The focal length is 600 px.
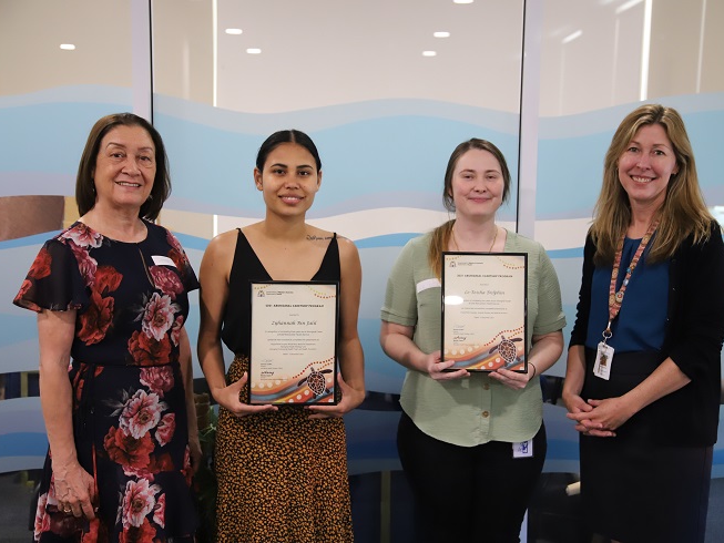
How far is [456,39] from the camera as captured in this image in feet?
9.56

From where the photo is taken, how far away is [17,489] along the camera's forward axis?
302cm

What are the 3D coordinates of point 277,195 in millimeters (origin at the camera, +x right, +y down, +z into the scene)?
(-284, -256, 2021)

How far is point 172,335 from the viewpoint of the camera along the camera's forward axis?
1941 millimetres

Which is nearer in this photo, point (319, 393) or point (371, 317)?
point (319, 393)

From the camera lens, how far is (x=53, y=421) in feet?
5.81

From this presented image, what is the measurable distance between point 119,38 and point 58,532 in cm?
218

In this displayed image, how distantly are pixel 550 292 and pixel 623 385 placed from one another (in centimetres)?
44

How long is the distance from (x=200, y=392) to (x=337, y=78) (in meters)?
1.69

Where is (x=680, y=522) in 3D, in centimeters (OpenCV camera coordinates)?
(107, 85, 201)

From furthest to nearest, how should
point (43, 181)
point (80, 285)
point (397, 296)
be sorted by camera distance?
1. point (43, 181)
2. point (397, 296)
3. point (80, 285)

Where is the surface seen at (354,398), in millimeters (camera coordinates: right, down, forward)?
(-27, 442, 2082)

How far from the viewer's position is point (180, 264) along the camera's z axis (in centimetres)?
203

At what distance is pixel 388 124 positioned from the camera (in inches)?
115

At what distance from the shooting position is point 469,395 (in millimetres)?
2207

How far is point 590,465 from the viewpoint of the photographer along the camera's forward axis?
2.16 m

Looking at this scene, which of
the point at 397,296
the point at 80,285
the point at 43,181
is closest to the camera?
the point at 80,285

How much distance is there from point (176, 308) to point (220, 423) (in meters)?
0.44

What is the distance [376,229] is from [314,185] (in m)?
0.96

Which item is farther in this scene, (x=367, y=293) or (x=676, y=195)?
(x=367, y=293)

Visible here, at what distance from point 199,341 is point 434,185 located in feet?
4.65

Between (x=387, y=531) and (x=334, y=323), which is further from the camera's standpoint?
(x=387, y=531)

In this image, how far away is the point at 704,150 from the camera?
9.63 feet
